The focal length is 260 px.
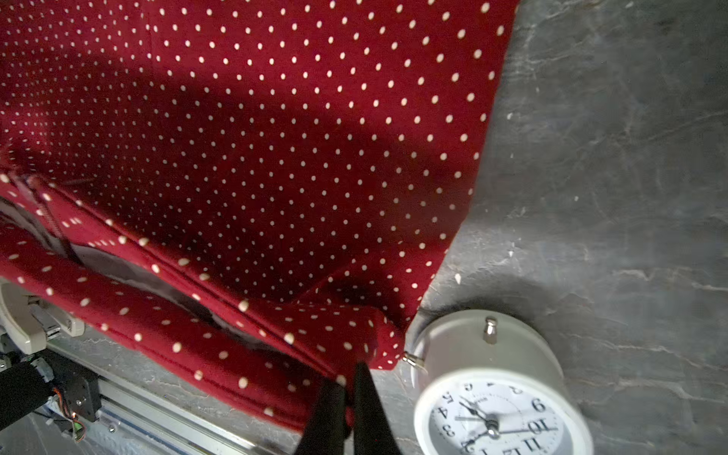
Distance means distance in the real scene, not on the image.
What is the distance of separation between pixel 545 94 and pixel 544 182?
4.3 cm

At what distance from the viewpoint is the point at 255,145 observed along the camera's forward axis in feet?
0.601

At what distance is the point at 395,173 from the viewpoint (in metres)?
0.157

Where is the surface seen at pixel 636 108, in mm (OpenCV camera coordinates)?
(137, -53, 122)

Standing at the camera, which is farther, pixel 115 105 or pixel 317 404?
pixel 115 105

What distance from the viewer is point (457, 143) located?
144 mm

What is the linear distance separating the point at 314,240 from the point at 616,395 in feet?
0.670

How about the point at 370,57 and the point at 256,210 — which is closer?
the point at 370,57

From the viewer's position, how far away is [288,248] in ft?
0.618

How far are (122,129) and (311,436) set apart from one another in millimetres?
277

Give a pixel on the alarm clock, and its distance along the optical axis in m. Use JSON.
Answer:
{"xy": [472, 351], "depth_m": 0.134}

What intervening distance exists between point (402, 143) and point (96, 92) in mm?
270

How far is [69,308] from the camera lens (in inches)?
4.76

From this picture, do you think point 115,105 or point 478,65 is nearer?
point 478,65

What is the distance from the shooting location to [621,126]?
126 millimetres

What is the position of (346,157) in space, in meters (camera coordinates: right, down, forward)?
(-0.003, -0.042, 0.165)

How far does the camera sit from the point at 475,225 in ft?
0.511

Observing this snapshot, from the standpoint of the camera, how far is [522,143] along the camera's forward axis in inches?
5.49
